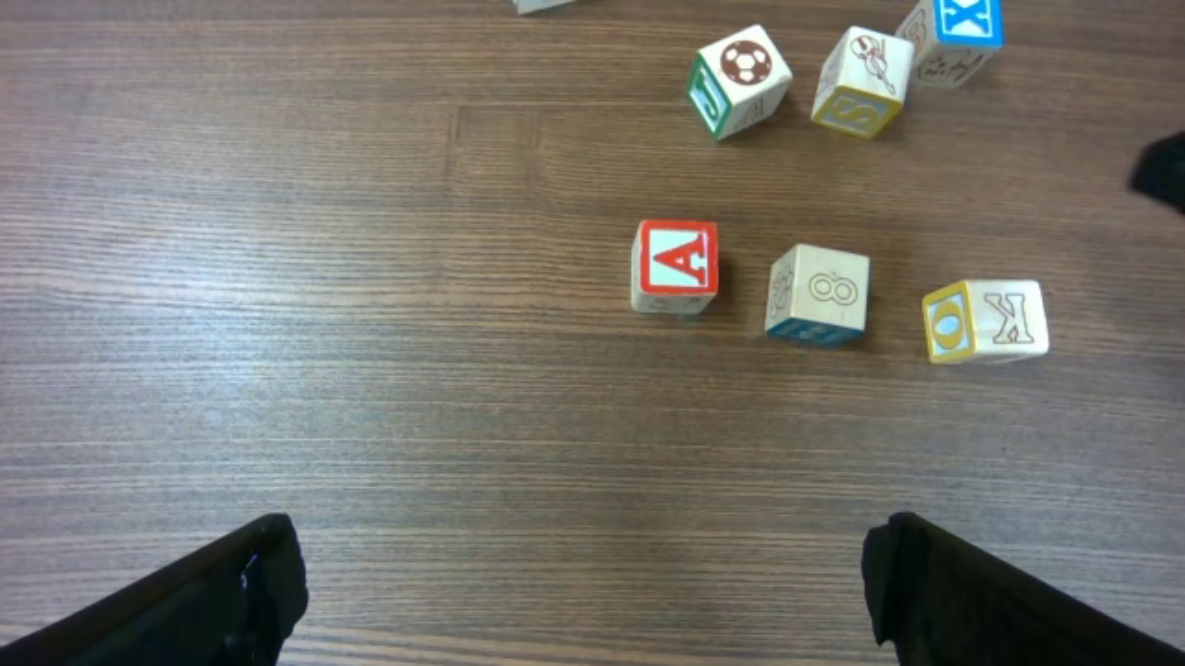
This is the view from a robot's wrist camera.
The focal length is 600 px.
**Question:** How far away does the ball cube @ (817, 313) sit from the point where this was shot?
(a) 0.23 metres (b) 0.15 metres
**Answer:** (a)

**Question:** Give me the width of the ball cube @ (817, 313), please. A rough figure will do.
**Answer:** 0.04 metres

